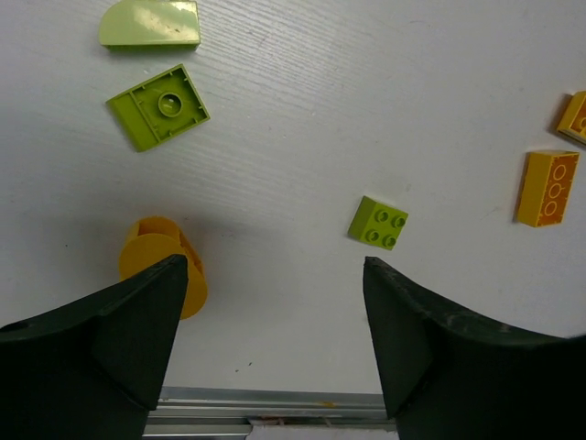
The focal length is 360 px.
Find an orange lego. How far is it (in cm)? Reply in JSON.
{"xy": [550, 171], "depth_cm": 29.8}
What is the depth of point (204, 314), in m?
0.268
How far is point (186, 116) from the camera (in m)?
0.204
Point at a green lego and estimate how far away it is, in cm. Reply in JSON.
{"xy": [159, 109], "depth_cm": 19.5}
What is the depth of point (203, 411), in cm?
31.5
